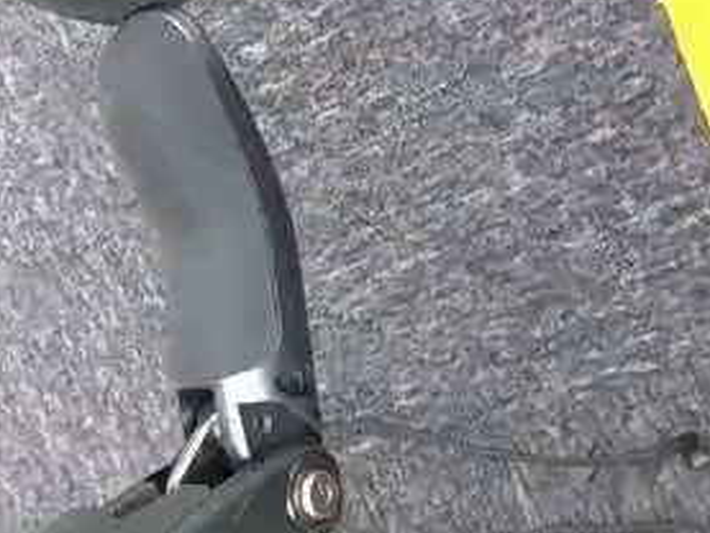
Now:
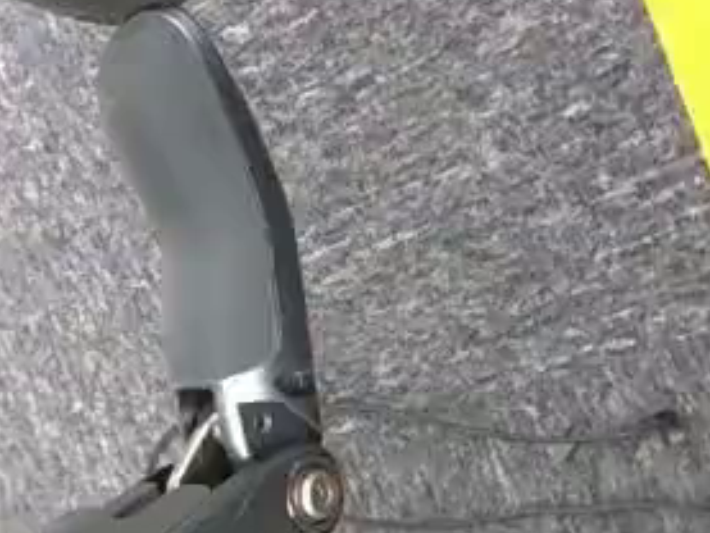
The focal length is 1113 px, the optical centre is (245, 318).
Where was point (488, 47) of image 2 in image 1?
[513, 71]
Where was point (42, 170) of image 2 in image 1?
[52, 185]
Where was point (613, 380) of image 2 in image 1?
[636, 402]
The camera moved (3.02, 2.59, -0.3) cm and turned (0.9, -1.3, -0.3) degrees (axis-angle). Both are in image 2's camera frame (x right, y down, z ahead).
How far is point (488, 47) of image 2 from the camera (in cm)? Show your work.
Match in image 1: (513, 71)
Lens distortion: small
With the camera's turn undone = (513, 71) rotated by (-0.9, 1.3, 0.3) degrees = (540, 89)
Parallax in x = 540 - 488 = 52 px
Pixels from centre = 540 - 245 = 295 px
Depth = (focal length · move right - pixels from centre · move ahead) / parallax = (1113 · 3.02 - 295 · (-0.3)) / 52 = (3361.26 - (-88.5)) / 52 = 3449.76 / 52 = 66.3 cm
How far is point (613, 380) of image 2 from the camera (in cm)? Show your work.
Match in image 1: (636, 402)
Lens distortion: small
With the camera's turn undone = (636, 402) rotated by (-0.9, 1.3, 0.3) degrees = (665, 423)
Parallax in x = 665 - 613 = 52 px
Pixels from centre = 665 - 245 = 420 px
Depth = (focal length · move right - pixels from centre · move ahead) / parallax = (1113 · 3.02 - 420 · (-0.3)) / 52 = (3361.26 - (-126)) / 52 = 3487.26 / 52 = 67.1 cm
